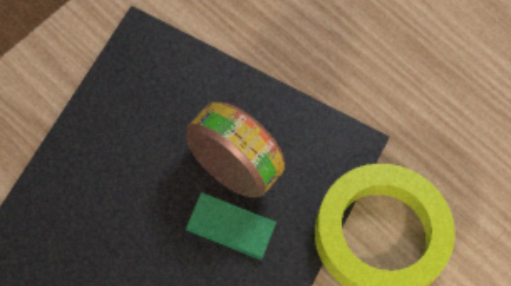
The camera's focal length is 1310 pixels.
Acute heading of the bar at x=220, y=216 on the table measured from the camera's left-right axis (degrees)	21°
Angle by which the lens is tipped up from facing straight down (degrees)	23°
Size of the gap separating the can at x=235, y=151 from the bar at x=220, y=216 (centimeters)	1cm
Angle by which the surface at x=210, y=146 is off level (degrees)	89°
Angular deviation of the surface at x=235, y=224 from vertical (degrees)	90°
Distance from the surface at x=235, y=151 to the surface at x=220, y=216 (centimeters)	8cm
